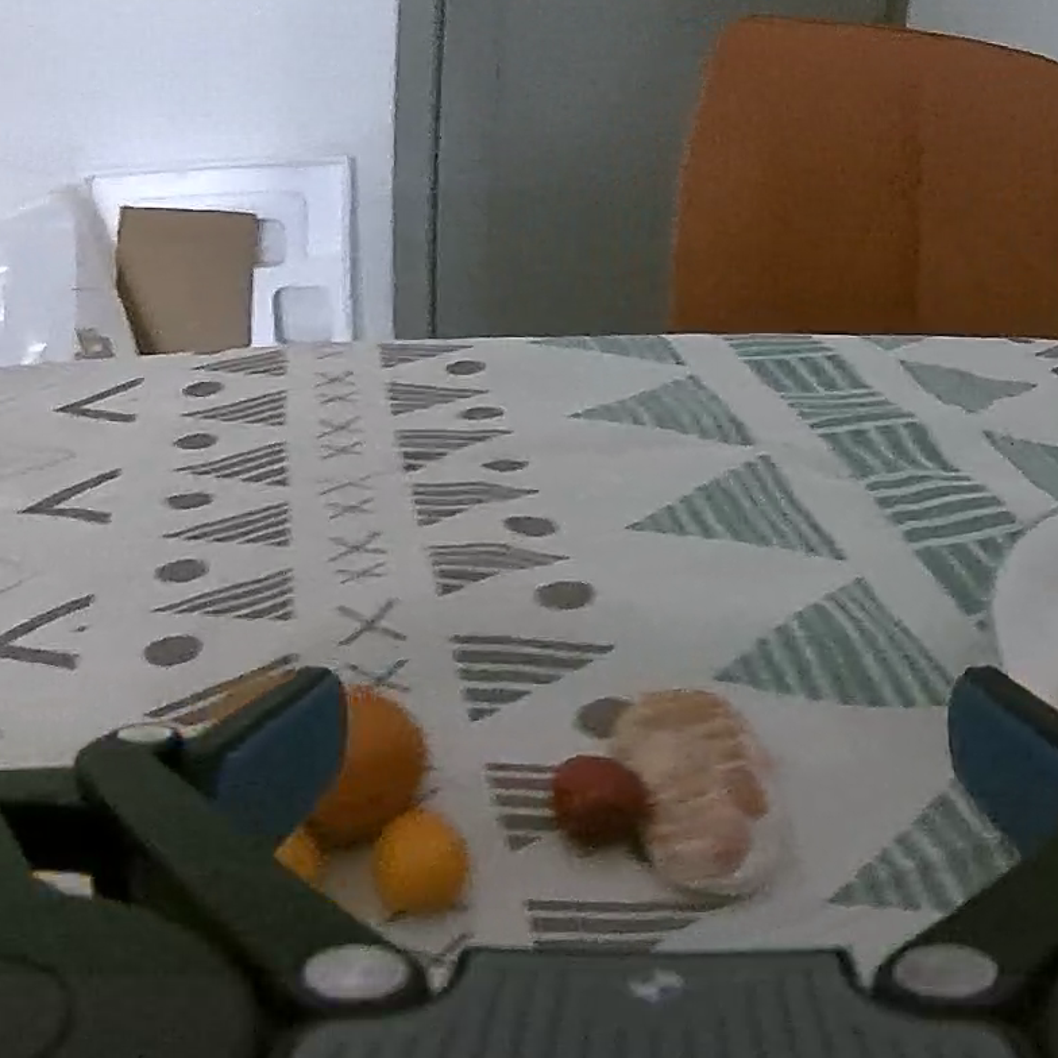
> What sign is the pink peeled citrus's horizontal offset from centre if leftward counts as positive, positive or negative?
negative
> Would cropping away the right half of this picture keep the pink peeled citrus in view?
no
